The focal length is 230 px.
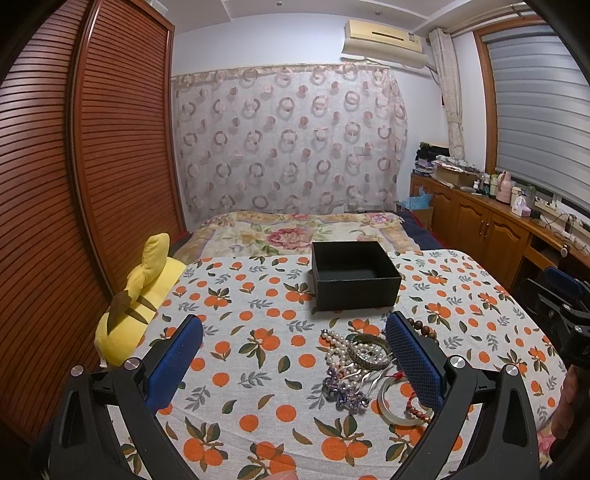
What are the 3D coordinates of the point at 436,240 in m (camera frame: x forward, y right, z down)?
(1.162, 0.846, -0.062)

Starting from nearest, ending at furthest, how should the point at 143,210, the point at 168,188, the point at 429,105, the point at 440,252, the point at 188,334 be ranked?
the point at 188,334
the point at 440,252
the point at 143,210
the point at 168,188
the point at 429,105

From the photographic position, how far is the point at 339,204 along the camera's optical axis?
2276mm

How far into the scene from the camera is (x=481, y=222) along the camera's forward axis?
121.0cm

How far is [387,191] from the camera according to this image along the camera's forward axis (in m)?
2.18

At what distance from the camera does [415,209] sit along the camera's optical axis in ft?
5.89

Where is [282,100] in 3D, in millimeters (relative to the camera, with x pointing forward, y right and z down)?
(1794, -114, -1414)

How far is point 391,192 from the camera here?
2187mm

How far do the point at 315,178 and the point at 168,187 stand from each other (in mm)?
1429

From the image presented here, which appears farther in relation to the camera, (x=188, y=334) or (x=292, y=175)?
(x=292, y=175)

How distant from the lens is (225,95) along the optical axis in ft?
5.65

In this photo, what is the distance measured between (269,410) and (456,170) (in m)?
1.97

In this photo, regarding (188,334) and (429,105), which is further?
(429,105)

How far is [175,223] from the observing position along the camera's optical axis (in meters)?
1.22

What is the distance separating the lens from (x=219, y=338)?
0.29 meters

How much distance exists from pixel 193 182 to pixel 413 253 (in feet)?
7.20

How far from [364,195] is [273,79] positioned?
1.49 m

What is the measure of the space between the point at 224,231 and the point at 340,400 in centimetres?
119.4

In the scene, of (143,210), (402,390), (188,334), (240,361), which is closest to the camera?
(188,334)

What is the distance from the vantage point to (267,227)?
4.674 ft

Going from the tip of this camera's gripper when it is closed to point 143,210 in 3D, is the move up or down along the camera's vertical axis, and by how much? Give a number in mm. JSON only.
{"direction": "up", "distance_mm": 226}

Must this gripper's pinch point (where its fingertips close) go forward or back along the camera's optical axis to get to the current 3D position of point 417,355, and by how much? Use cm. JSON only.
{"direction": "back", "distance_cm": 5.6}

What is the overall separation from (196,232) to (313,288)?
1108 mm

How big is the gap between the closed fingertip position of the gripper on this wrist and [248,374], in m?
0.17

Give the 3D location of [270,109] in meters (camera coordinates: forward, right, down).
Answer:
(1.830, -0.225, -1.328)

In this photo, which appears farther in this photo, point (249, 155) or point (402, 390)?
point (249, 155)

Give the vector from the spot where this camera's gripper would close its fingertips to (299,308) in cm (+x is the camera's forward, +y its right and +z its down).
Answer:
(21.7, 0.7, 5.5)
